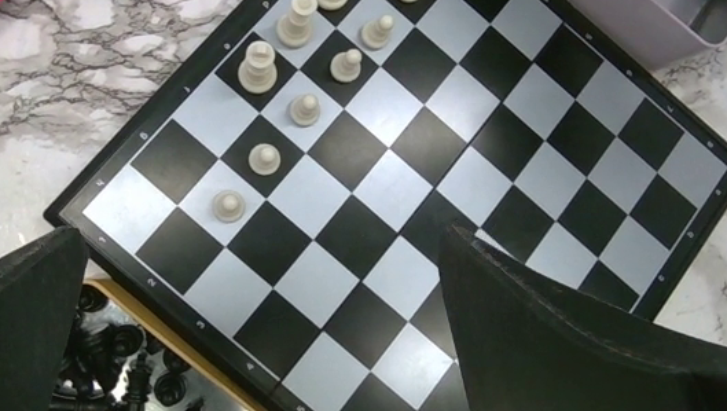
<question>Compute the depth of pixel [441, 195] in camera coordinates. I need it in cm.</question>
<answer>approximately 33 cm</answer>
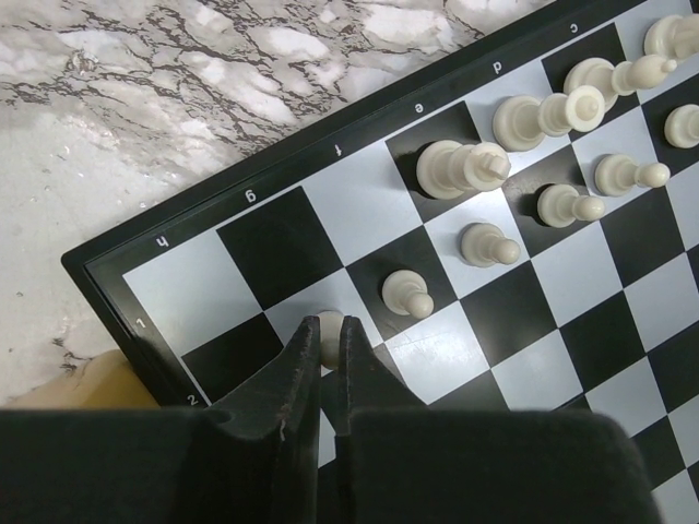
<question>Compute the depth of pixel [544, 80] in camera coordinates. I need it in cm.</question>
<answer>approximately 17 cm</answer>
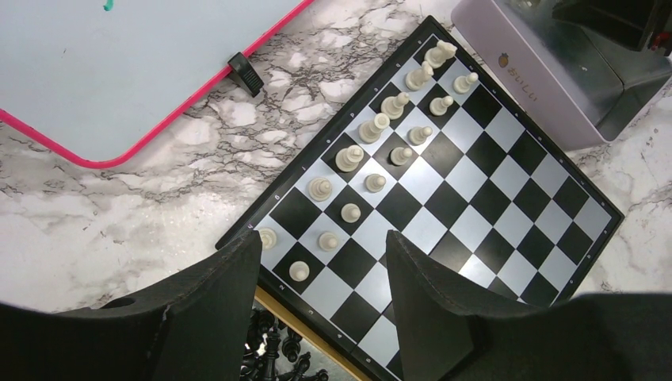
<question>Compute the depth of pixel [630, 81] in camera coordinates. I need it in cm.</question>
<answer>approximately 36 cm</answer>
